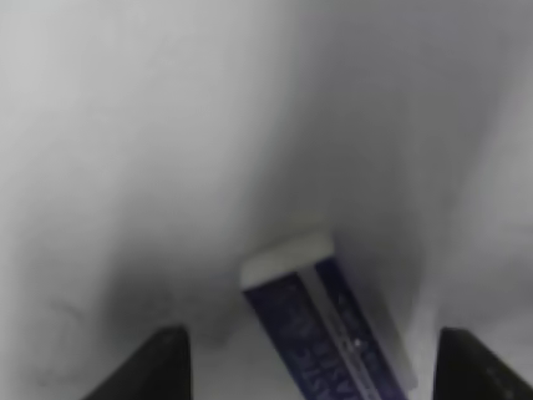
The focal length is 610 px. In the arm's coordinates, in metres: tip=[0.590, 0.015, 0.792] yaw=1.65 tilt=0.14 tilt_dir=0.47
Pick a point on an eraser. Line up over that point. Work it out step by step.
Eraser: pixel (330, 337)
Where the gripper would land: (309, 353)
Error right in the image ≈ 0.004 m
Error up in the image ≈ 0.004 m
Image right, in the arm's axes = (cos(yaw), sin(yaw)) = (cos(1.65), sin(1.65)) = (-0.079, 0.997)
Image up, in the arm's axes = (-sin(yaw), cos(yaw)) = (-0.997, -0.079)
Move = error right * image right + error up * image up = 0.004 * (-0.079, 0.997) + 0.004 * (-0.997, -0.079) = (-0.004, 0.004) m
New position = tip + move = (0.590, 0.015) + (-0.004, 0.004) = (0.586, 0.019) m
Distance to move = sqrt((-0.004)^2 + 0.004^2) = 0.006 m
Lined up to begin with (within 0.02 m)? 0.006 < 0.02, so yes
